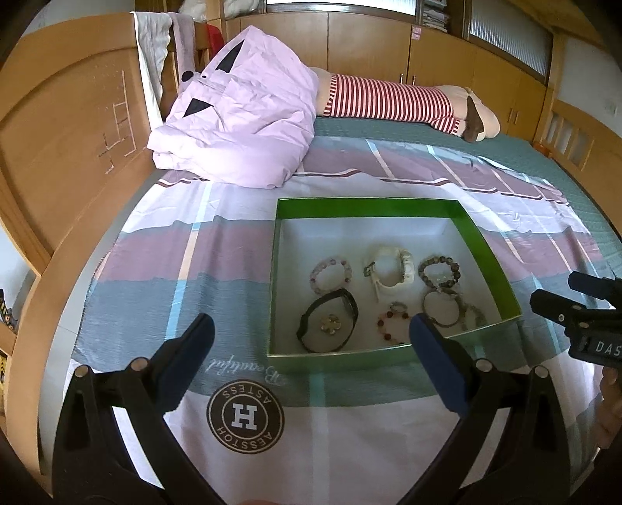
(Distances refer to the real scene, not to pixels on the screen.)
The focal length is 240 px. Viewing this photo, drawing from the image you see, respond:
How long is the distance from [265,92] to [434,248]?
466mm

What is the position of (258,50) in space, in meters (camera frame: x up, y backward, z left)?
(0.533, -0.474, 0.142)

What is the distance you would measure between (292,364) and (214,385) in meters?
0.101

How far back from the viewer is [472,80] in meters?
0.794

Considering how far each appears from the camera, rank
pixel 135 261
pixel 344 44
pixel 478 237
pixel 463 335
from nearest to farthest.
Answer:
1. pixel 463 335
2. pixel 478 237
3. pixel 135 261
4. pixel 344 44

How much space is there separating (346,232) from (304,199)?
8.5cm

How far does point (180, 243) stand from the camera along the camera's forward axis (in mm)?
354

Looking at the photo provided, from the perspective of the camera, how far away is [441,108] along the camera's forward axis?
728 mm

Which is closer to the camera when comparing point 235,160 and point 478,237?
point 478,237

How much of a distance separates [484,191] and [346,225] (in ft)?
1.389

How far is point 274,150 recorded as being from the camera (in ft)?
1.394

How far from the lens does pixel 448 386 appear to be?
0.065 metres

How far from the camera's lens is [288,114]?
0.486 meters

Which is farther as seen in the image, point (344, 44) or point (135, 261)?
point (344, 44)

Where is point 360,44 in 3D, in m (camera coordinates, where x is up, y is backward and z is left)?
(0.896, -0.758, -0.217)

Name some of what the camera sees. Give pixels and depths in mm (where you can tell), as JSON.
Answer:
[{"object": "quilt", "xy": [241, 128], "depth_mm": 456}, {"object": "green box", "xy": [482, 241], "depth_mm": 263}, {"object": "pale pink bead bracelet", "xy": [331, 274]}, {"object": "plush toy", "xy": [389, 99], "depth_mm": 743}, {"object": "black band", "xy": [329, 321]}, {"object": "red bead bracelet", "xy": [391, 324]}]

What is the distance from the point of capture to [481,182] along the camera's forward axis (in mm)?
505

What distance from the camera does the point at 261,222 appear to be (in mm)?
384
